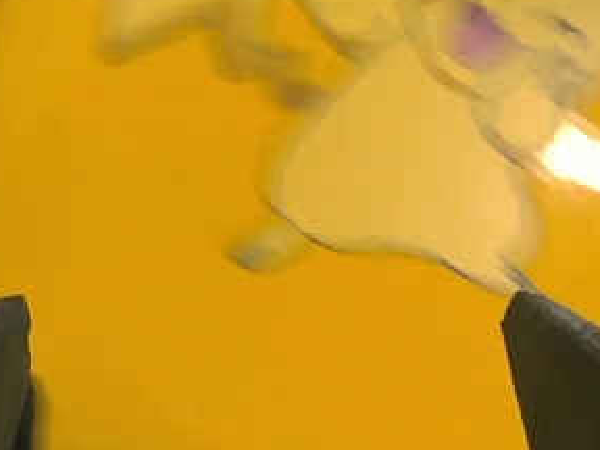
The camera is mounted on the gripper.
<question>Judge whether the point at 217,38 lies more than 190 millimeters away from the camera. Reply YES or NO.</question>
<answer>YES</answer>
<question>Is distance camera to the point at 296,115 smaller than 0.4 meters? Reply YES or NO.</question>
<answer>YES</answer>
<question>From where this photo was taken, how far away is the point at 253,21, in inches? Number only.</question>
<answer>13.2</answer>
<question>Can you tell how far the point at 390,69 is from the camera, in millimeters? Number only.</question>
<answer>327</answer>
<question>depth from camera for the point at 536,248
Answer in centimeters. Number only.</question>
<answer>30.8</answer>
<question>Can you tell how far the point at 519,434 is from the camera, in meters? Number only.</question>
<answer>0.294</answer>
